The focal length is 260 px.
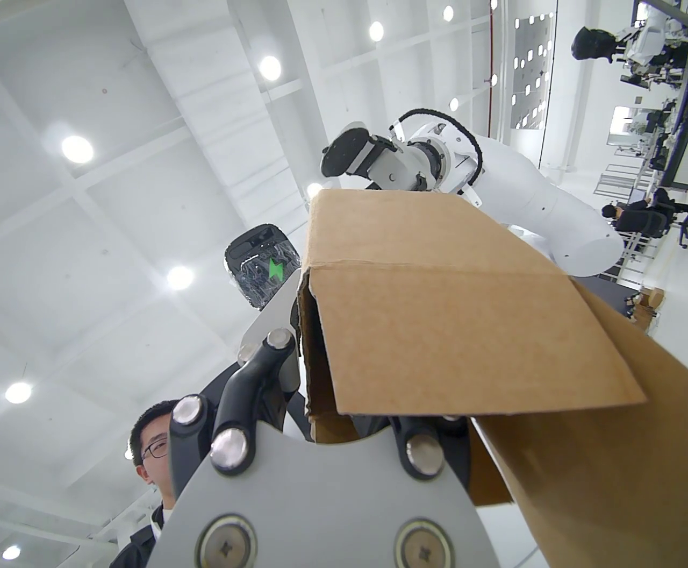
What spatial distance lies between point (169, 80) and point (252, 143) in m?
1.078

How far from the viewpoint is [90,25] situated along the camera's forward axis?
2.308 metres

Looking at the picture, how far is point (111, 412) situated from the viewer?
4.492 meters

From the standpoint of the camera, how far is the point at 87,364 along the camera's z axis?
3833mm

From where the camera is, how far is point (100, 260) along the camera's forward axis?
331.1cm

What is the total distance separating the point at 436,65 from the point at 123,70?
229.37 inches

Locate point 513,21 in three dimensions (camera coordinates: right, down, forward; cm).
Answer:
(444.7, -629.9, 567.0)

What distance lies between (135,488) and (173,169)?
7.223 m

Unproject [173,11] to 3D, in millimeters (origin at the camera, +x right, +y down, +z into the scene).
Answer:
(-1619, -2706, 2384)

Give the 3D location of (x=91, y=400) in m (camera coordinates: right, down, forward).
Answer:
(-4.110, 2.105, 4.165)

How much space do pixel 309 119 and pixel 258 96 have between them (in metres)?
1.127

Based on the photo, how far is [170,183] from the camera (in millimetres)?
3346

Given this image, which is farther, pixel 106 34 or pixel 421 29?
pixel 421 29

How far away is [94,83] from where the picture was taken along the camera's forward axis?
2549mm

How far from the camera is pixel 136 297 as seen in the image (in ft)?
12.454

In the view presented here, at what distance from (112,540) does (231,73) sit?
9755 millimetres

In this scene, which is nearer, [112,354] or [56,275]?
[56,275]

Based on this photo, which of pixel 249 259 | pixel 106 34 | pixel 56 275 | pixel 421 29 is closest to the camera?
pixel 249 259

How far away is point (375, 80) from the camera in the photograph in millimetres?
4696

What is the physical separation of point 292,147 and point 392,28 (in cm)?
297.7

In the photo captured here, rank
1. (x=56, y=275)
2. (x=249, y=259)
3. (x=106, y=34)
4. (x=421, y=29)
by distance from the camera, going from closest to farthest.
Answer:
(x=249, y=259)
(x=106, y=34)
(x=56, y=275)
(x=421, y=29)

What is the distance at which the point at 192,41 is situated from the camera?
8.467ft
